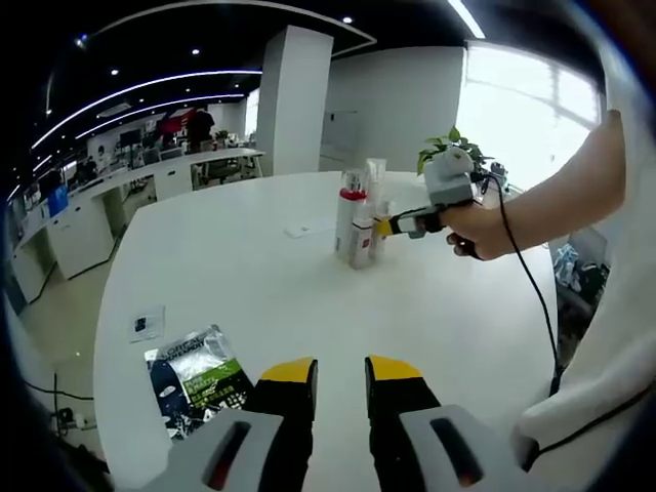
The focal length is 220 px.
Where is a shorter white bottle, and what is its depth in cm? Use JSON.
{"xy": [363, 220], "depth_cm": 34.0}
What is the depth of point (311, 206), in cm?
62.7
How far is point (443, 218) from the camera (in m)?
0.27
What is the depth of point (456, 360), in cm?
23.4
